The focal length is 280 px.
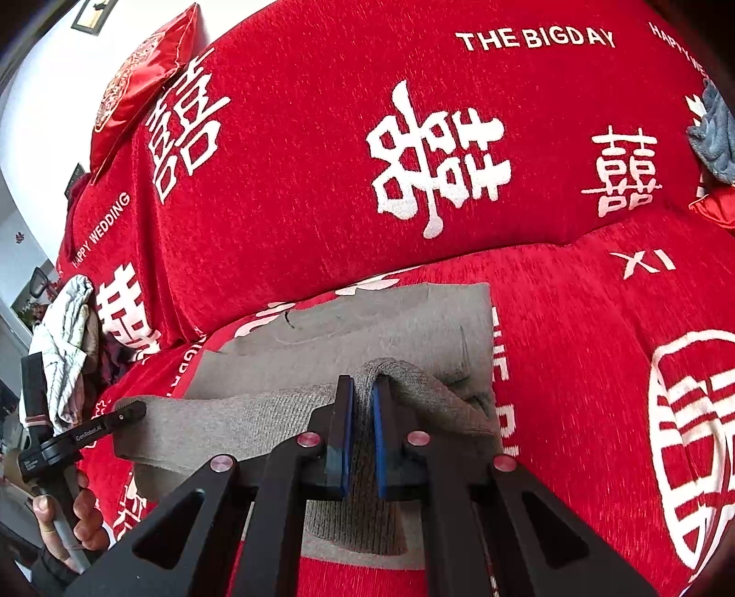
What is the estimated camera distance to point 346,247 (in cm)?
39.4

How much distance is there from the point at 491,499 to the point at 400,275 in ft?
1.255

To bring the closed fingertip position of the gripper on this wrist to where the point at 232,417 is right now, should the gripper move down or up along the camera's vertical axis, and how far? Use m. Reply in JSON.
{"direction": "down", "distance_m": 0.039}

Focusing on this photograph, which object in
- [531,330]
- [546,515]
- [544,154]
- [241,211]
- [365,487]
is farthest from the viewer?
[241,211]

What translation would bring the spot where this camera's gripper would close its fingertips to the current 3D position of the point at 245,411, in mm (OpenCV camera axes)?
(-82, 32, 49)

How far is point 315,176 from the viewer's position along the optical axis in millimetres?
348

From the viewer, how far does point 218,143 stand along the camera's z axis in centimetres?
34.7

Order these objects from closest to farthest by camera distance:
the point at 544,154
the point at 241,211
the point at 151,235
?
the point at 544,154 → the point at 241,211 → the point at 151,235

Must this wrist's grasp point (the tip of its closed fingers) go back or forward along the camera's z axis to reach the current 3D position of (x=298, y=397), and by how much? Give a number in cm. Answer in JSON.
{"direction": "forward", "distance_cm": 3.0}

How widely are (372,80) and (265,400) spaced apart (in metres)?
0.385

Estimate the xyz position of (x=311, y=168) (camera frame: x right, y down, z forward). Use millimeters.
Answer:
(-67, -196, 344)

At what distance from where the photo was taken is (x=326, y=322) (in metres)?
0.394

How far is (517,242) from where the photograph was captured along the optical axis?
0.366 meters

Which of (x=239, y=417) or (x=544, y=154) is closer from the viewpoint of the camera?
(x=239, y=417)

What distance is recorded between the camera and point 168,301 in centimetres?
55.7

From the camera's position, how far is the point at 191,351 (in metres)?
0.591

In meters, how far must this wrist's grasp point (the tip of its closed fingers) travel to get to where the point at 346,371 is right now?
0.174

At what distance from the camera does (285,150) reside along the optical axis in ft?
1.111

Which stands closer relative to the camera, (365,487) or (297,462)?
(297,462)

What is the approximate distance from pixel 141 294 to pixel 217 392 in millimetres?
422

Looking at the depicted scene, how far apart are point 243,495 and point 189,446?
0.176 metres

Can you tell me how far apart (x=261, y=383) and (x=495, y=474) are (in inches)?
13.09

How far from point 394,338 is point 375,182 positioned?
0.199 m

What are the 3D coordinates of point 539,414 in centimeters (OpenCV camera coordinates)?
(14.3, 8.1, 18.3)

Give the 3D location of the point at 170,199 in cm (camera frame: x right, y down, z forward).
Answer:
(-35.9, -21.7, 41.4)

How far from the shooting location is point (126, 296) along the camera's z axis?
22.62 inches

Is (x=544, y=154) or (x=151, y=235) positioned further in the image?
(x=151, y=235)
